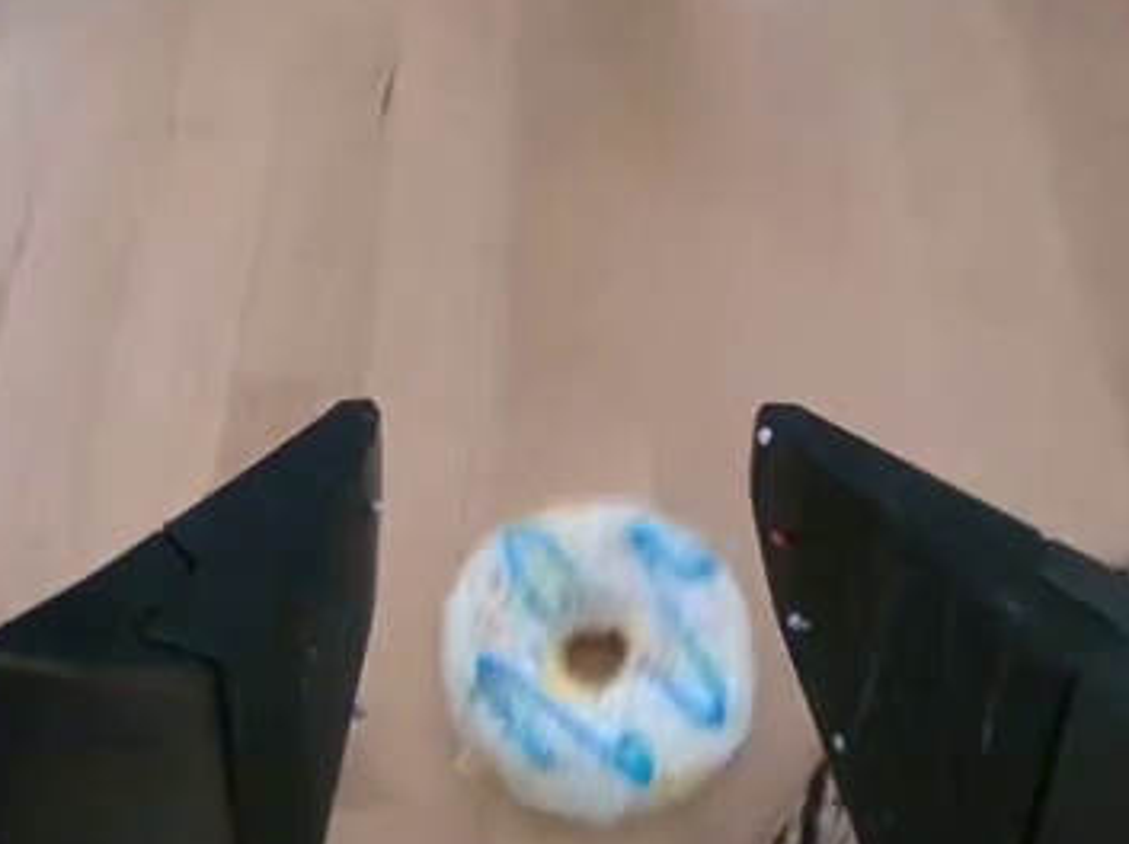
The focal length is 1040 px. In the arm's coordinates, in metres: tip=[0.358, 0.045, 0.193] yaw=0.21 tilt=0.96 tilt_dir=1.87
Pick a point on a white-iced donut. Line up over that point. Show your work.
White-iced donut: at (590, 653)
Spot straight below the gripper: (609, 775)
Gap right in the image ≈ -0.003 m
Gap up in the image ≈ 0.029 m
Image right, in the arm's axes = (cos(yaw), sin(yaw)) = (cos(0.21), sin(0.21)) = (0.978, 0.208)
Image up, in the arm's axes = (-sin(yaw), cos(yaw)) = (-0.208, 0.978)
Move = gap right × image right + gap up × image up = -0.003 × (0.978, 0.208) + 0.029 × (-0.208, 0.978) = (-0.009, 0.028) m
New position = tip + move = (0.358, 0.045) + (-0.009, 0.028) = (0.349, 0.073) m
Distance to move = √((-0.009)² + 0.028²) = 0.029 m
Lined up already (within 0.02 m)? 0.029 ≥ 0.02, so no
